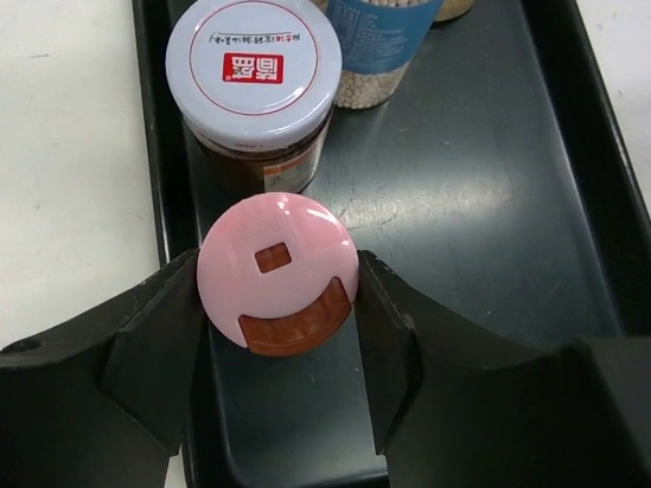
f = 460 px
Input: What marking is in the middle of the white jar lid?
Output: A red rectangle with white characters
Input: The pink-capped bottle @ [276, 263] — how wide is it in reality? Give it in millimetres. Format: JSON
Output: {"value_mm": 45}
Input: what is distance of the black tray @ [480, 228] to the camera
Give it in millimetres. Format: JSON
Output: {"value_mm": 248}
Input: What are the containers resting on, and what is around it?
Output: They are in a black tray on a whitish surface.
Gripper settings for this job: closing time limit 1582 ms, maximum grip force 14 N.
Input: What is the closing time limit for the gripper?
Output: 1582 ms
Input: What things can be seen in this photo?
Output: Gripper fingers, a pink-capped container, a white-lidded jar, a blue-labelled container, part of another container, a black tray, a pale surface
